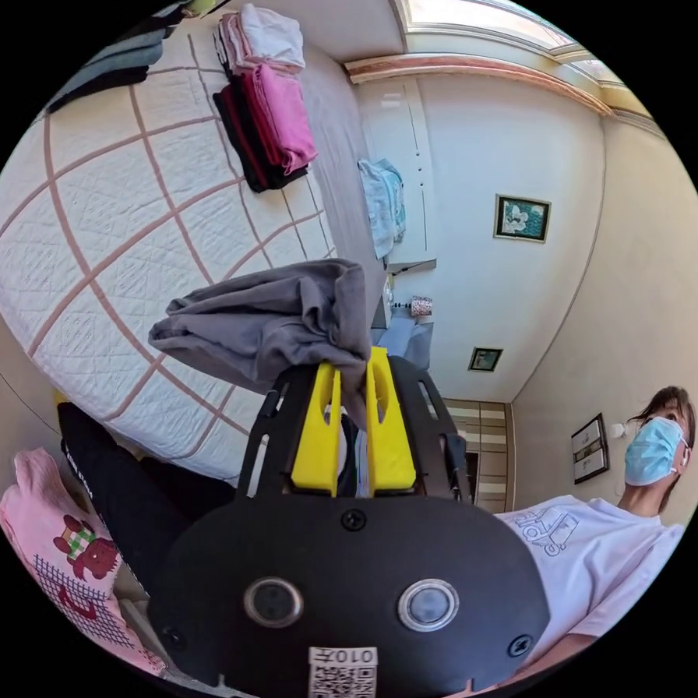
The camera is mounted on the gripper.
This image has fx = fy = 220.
Need depth of point x=489, y=323 from the camera.
[A] 119 centimeters [B] 253 centimeters [C] 1131 centimeters [D] 534 centimeters

B

In this image, which is closer: point x=477, y=363 or point x=502, y=276?
[A] point x=502, y=276 [B] point x=477, y=363

A

Tell me whether point x=173, y=423 is closer to the camera than point x=267, y=226.
[A] No [B] Yes

B

How far does the camera sit from point x=426, y=316?
[A] 264 centimeters [B] 858 centimeters [C] 476 centimeters [D] 147 centimeters

A

